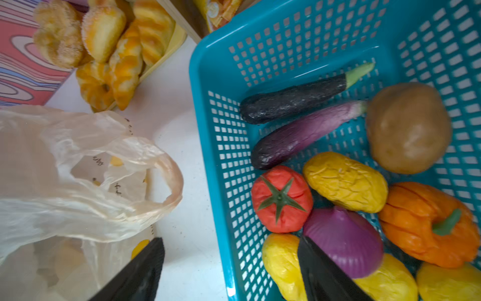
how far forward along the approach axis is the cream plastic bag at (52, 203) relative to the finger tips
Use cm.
4.9 cm.
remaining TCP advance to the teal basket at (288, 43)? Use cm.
17.1 cm.
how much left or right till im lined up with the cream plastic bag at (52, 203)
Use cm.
15.0 cm left.
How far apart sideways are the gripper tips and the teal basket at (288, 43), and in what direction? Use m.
0.072 m right.
